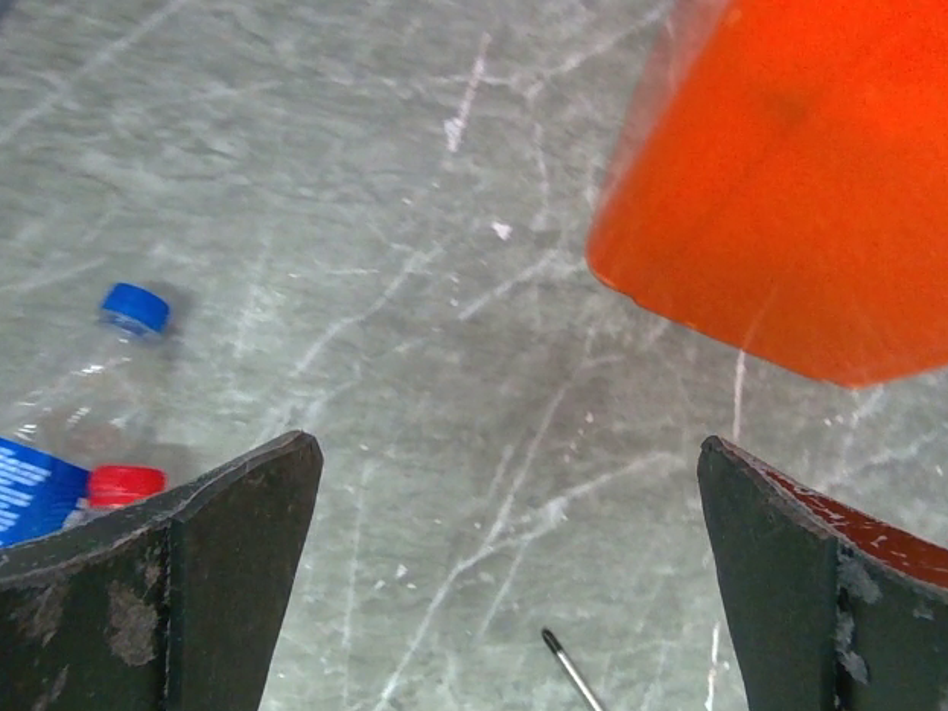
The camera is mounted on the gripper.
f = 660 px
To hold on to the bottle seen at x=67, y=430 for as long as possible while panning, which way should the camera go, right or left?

left

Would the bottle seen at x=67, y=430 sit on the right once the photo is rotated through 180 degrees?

yes

